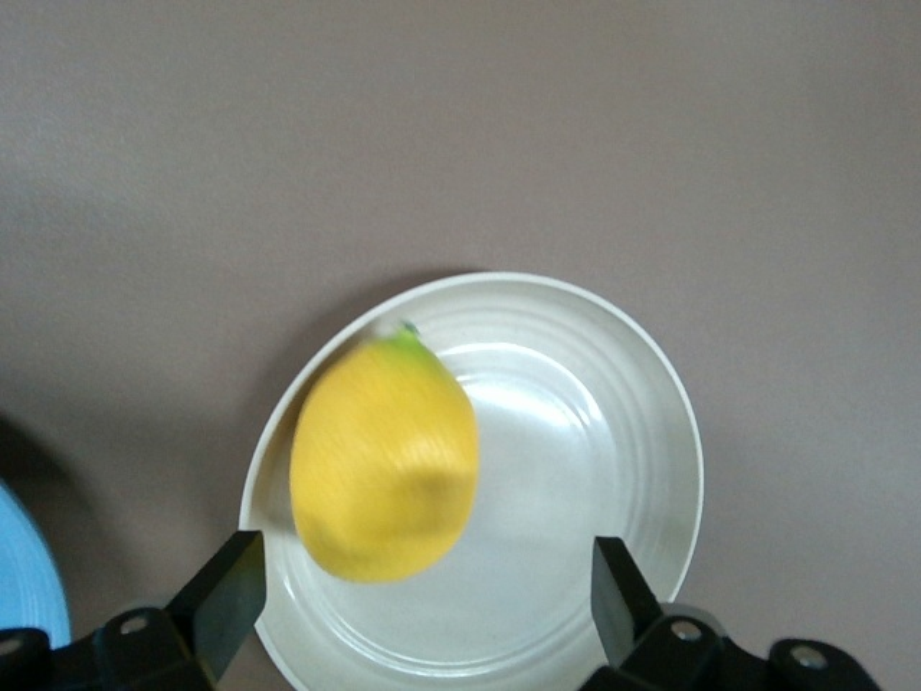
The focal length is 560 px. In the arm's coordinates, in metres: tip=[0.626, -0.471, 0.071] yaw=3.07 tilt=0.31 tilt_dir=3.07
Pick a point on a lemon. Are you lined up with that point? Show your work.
Lemon: pixel (382, 461)
Going straight down, the gripper lands at: (416, 538)
Gap right in the image ≈ -0.011 m
Gap up in the image ≈ 0.028 m
Image right, in the arm's axes = (cos(yaw), sin(yaw)) = (cos(3.07), sin(3.07)) = (-0.997, 0.072)
Image up, in the arm's axes = (-sin(yaw), cos(yaw)) = (-0.072, -0.997)
Move = gap right · image right + gap up · image up = -0.011 · (-0.997, 0.072) + 0.028 · (-0.072, -0.997) = (0.009, -0.029) m
New position = tip + move = (0.626, -0.471) + (0.009, -0.029) = (0.635, -0.500) m
Length of the move = √(0.009² + (-0.029)²) = 0.030 m
Lined up (within 0.02 m)? 0.030 ≥ 0.02, so no
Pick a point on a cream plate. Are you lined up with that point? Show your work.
Cream plate: pixel (605, 432)
Going straight down, the gripper lands at: (416, 538)
Gap right in the image ≈ 0.096 m
Gap up in the image ≈ 0.018 m
Image right, in the arm's axes = (cos(yaw), sin(yaw)) = (cos(3.07), sin(3.07)) = (-0.997, 0.072)
Image up, in the arm's axes = (-sin(yaw), cos(yaw)) = (-0.072, -0.997)
Move = gap right · image right + gap up · image up = 0.096 · (-0.997, 0.072) + 0.018 · (-0.072, -0.997) = (-0.097, -0.011) m
New position = tip + move = (0.626, -0.471) + (-0.097, -0.011) = (0.529, -0.482) m
Length of the move = √((-0.097)² + (-0.011)²) = 0.098 m
Lined up (within 0.02 m)? 0.098 ≥ 0.02, so no
